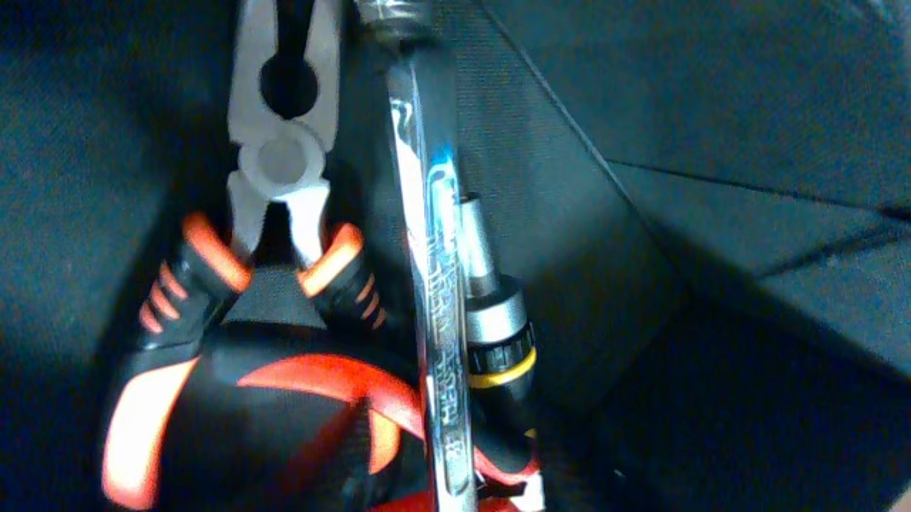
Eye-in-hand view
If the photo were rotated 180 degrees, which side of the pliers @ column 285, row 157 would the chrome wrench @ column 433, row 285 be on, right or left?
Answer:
left
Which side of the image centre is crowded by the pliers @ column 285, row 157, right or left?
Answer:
left
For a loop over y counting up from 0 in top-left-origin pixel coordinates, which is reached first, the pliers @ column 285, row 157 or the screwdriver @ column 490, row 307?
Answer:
the pliers
